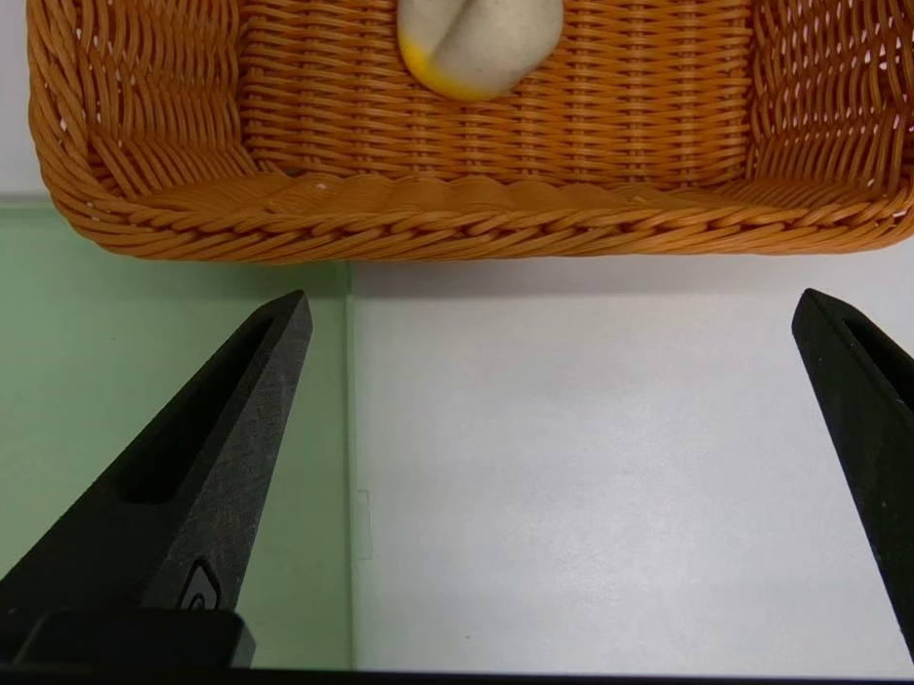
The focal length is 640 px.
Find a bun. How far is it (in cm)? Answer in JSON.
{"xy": [480, 31], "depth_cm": 23.8}
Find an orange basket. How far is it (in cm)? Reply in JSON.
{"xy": [490, 221], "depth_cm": 19.5}
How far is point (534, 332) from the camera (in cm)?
29.0
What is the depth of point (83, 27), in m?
0.198
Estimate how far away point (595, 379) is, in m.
0.291
